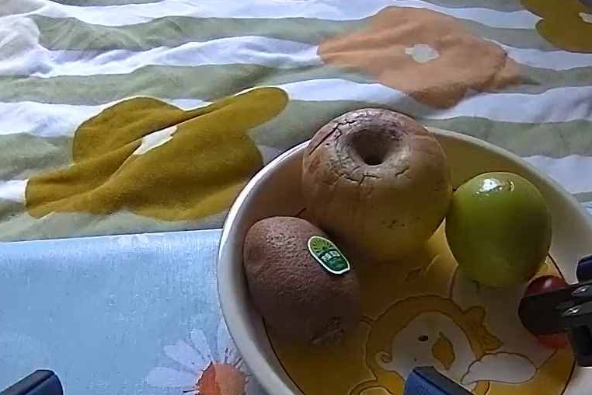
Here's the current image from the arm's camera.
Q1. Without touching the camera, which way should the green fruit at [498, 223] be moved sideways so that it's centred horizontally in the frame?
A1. left

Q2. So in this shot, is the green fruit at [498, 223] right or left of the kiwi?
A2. right

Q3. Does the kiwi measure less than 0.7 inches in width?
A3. No

